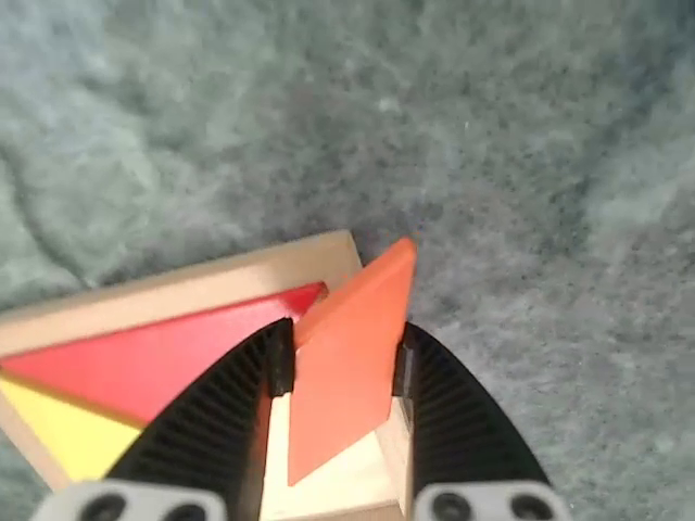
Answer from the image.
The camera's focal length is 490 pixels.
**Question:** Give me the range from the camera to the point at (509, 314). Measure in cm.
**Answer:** 14.3 centimetres

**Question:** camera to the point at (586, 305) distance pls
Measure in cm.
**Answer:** 14.1 centimetres

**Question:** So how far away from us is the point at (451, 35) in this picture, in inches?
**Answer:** 4.3 inches

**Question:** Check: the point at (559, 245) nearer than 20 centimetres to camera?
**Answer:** Yes

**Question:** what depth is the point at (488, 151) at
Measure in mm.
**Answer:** 121 millimetres

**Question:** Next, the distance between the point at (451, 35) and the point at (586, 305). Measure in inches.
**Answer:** 3.3 inches

